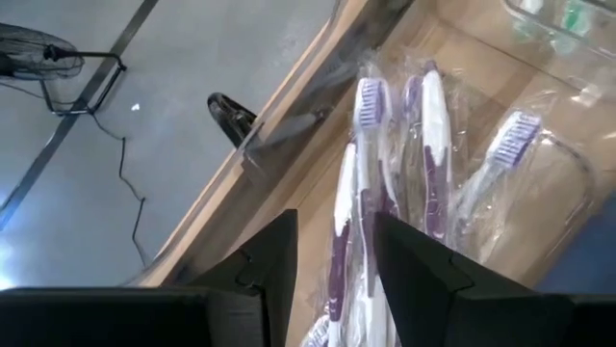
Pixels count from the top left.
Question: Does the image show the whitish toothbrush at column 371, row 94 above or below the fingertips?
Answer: The whitish toothbrush at column 371, row 94 appears above the fingertips in the image.

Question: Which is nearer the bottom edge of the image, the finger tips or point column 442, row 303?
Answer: Point column 442, row 303 is closer to the bottom edge than the finger tips.

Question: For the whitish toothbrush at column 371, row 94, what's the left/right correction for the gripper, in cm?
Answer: Best guess: 2.7 cm right.

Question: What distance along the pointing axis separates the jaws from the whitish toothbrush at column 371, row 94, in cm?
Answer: Approximately 10.1 cm.

